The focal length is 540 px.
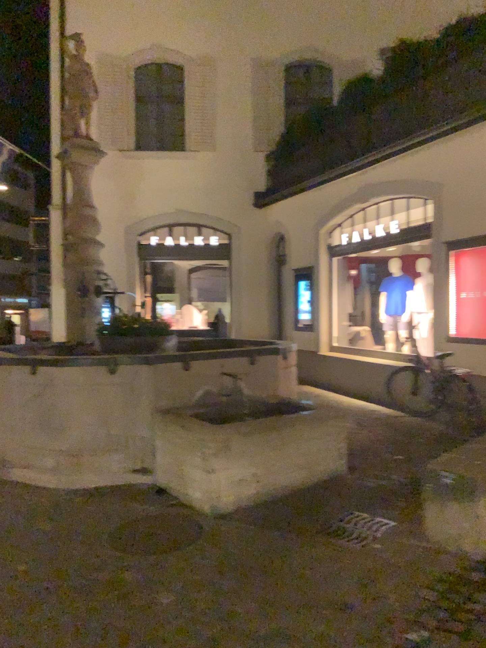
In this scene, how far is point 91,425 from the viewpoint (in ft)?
15.4

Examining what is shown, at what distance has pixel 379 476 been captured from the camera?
4492 millimetres

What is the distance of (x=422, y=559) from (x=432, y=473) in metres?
0.53

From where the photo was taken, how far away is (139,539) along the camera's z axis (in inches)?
140

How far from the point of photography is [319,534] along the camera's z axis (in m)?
3.59

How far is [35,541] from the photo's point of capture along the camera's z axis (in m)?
3.57

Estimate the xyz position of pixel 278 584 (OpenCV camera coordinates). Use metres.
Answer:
(0.20, 1.47, 2.96)

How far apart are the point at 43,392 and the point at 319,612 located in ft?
9.79

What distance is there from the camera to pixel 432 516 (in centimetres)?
376

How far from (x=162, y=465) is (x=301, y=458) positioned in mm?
1110

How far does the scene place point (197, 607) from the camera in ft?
9.10

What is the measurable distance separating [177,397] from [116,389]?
552 millimetres

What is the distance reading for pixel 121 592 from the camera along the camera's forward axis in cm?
292

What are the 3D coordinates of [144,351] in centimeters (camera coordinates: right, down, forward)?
(-86, 31, 477)

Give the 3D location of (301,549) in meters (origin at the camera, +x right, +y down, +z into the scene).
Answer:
(0.37, 1.45, 3.38)

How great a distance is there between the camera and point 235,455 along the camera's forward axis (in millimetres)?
4020

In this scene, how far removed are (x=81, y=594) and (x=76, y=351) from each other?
2.23 metres
